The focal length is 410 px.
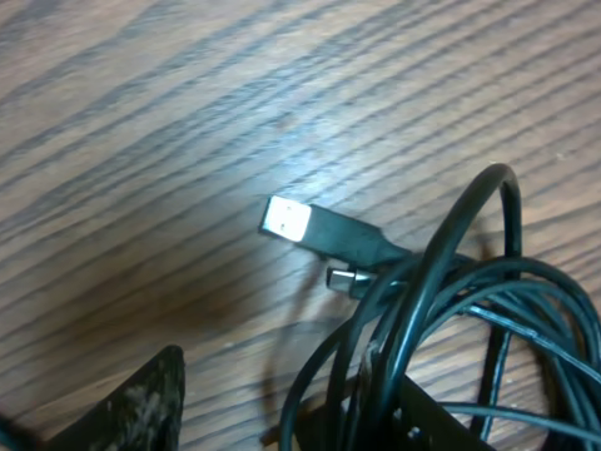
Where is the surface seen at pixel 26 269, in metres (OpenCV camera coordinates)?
(-0.084, 0.014, 0.119)

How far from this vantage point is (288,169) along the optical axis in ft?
0.44

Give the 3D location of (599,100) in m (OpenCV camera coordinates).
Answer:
(0.110, -0.046, 0.155)

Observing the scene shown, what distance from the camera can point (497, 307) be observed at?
0.450 feet

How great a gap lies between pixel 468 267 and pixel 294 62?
0.09m

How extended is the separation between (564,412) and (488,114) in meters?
0.11

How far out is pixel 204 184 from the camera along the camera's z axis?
5.09 inches

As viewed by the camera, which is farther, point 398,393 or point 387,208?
point 387,208

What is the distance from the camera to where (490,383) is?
0.471ft

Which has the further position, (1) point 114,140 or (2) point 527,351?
(2) point 527,351

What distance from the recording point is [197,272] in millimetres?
128

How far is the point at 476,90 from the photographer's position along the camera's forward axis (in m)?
0.15

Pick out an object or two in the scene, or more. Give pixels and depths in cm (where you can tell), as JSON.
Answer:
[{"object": "wood-grain table", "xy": [64, 149], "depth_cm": 12.2}, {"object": "cables", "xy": [465, 288]}]

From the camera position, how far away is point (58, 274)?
121 mm

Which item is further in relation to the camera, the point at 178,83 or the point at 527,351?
the point at 527,351

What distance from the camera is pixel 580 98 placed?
15.3cm

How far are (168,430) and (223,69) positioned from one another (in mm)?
105

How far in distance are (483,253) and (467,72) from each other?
0.210 ft
